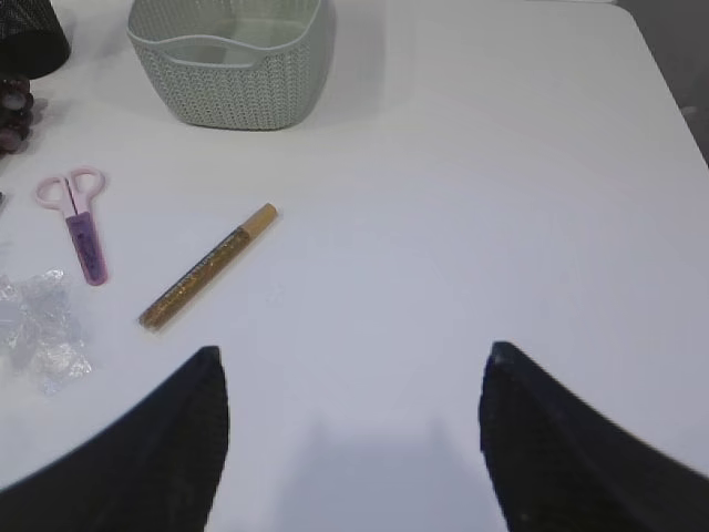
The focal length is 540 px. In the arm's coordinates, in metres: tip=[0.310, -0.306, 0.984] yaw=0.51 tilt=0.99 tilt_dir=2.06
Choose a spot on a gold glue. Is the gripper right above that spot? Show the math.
Gold glue: pixel (208, 266)
Going straight down, the gripper lands at: (334, 500)
Gap right in the image ≈ -0.090 m
Gap up in the image ≈ 0.155 m
Image right, in the arm's axes = (cos(yaw), sin(yaw)) = (cos(0.51), sin(0.51)) = (0.873, 0.488)
Image up, in the arm's axes = (-sin(yaw), cos(yaw)) = (-0.488, 0.873)
Move = gap right * image right + gap up * image up = -0.090 * (0.873, 0.488) + 0.155 * (-0.488, 0.873) = (-0.154, 0.091) m
New position = tip + move = (0.310, -0.306) + (-0.154, 0.091) = (0.156, -0.215) m
Length of the move = sqrt((-0.154)^2 + 0.091^2) = 0.179 m
Lined up (within 0.02 m)? 0.179 >= 0.02, so no
